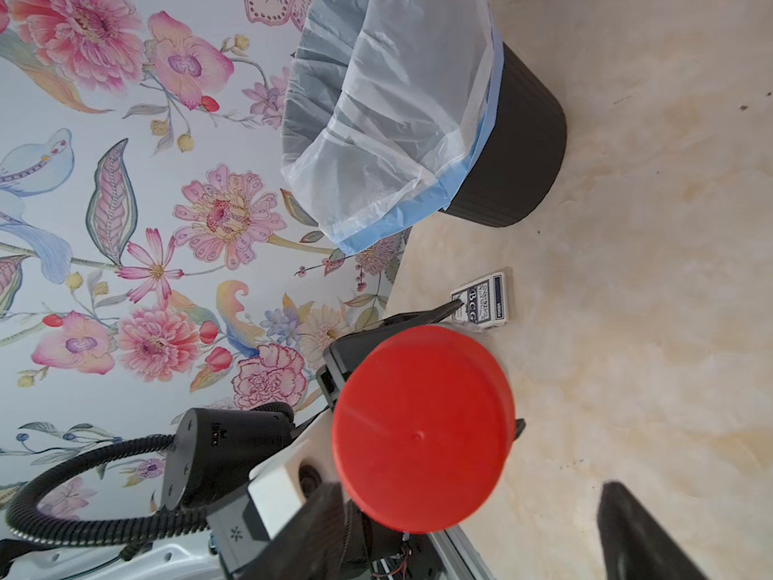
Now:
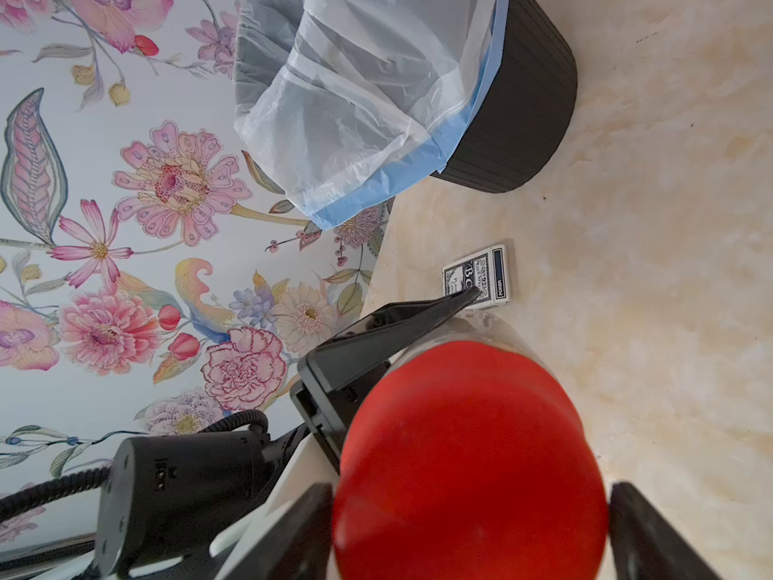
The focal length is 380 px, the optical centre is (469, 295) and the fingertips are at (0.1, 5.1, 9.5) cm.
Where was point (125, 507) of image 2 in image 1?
[189, 456]
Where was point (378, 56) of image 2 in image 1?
[396, 121]
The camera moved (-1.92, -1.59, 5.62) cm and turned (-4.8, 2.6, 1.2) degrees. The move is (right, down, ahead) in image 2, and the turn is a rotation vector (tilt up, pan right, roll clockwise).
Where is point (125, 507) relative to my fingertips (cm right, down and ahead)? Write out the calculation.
Same point in image 1: (189, 456)
Lens distortion: small
With the camera's turn undone = (189, 456) rotated by (4.8, -2.6, -1.2) degrees = (174, 430)
Disparity in y = 430 - 507 = -77 px
Pixels from centre = 430 - 295 = 135 px
Depth = (focal length × move down - pixels from centre × move ahead) / disparity = (380 × (-1.59) - 135 × 5.62) / (-77) = (-604.2 - 758.7) / (-77) = -1362.9 / (-77) = 17.7 cm
Right of the camera ≈ -16.1 cm
Down from the camera ≈ 9.3 cm
From the fingertips = (right, down, depth) - fingertips = (-16.1, 9.3, 17.7) - (0.1, 5.1, 9.5) = (-16.2, 4.2, 8.2) cm
Would closing now pinch that exact spot? no
